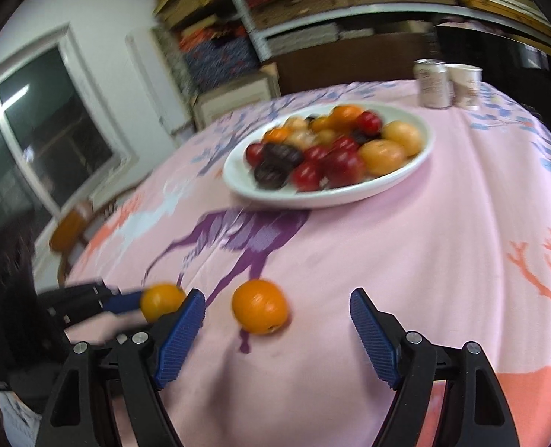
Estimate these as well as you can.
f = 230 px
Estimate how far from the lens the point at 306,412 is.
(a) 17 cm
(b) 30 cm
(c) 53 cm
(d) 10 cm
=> (d) 10 cm
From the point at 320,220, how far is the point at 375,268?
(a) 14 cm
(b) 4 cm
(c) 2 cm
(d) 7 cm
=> (d) 7 cm
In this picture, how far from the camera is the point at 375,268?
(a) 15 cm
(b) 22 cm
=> (a) 15 cm
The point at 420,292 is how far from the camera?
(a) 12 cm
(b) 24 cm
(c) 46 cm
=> (a) 12 cm
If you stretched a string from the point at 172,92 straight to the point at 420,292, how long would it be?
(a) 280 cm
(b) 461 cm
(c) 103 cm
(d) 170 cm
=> (d) 170 cm
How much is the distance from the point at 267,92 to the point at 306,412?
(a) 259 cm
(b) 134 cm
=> (b) 134 cm
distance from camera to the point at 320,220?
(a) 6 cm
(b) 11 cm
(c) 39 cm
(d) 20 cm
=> (d) 20 cm
